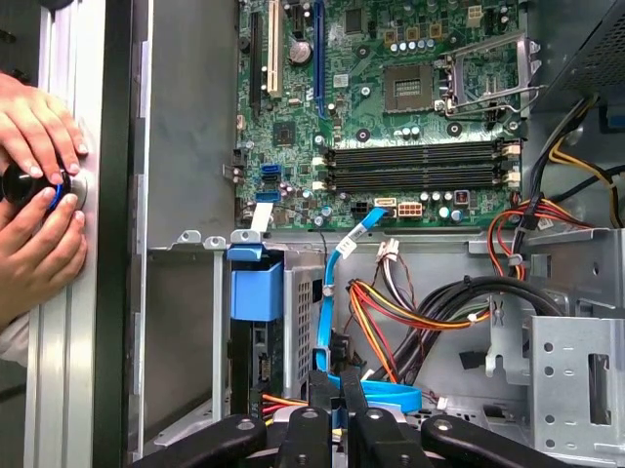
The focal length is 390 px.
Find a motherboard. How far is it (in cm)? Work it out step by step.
Location: (367, 111)
Edge pixels: (238, 114), (520, 114)
Span in pixels = 520 - 238 = 282 px
True span: about 24.0 cm
Distance from the camera = focal length * true span / span in pixels = 390 * 24.0 / 282 = 33.2 cm
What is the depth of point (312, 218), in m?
0.339
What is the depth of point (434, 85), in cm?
31.7
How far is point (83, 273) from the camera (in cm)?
42.4
